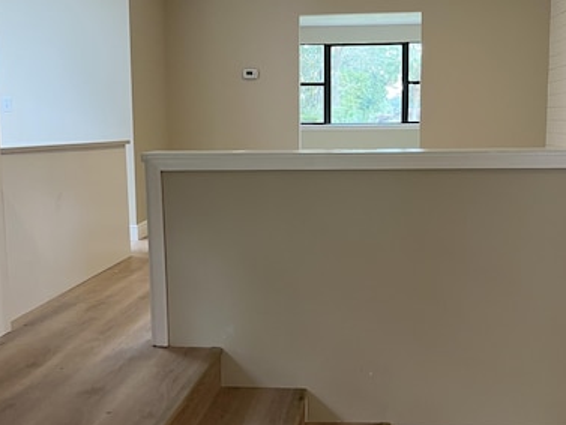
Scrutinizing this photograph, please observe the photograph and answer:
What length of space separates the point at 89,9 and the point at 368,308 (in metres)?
3.85

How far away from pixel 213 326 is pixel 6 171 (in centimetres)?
132

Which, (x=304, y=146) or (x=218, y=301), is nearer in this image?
(x=218, y=301)

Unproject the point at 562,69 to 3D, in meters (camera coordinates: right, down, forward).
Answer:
(2.42, -1.23, 5.34)

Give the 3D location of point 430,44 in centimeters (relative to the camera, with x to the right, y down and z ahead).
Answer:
(137, -157, 579)

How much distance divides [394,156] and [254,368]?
3.51ft

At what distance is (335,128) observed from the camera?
28.4 feet

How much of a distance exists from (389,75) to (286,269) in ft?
21.4

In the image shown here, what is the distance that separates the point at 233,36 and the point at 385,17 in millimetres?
1697

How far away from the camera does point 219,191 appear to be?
2623 millimetres

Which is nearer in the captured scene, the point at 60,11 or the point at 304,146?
the point at 60,11

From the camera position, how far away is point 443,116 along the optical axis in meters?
5.89

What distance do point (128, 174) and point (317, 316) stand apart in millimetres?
3160

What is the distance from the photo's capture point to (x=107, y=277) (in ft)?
13.3

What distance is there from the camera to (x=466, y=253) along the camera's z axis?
2.49 metres

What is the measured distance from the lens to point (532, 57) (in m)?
5.69

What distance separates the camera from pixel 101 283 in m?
3.90

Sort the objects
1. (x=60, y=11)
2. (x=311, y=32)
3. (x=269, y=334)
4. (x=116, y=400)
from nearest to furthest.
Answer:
1. (x=116, y=400)
2. (x=269, y=334)
3. (x=60, y=11)
4. (x=311, y=32)

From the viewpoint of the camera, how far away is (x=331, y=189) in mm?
2543

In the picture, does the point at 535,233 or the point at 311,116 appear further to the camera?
the point at 311,116

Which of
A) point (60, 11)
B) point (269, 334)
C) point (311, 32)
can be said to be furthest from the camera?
point (311, 32)

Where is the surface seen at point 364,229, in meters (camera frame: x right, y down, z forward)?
(0.33, 0.07, 2.54)

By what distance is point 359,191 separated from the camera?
2525 mm
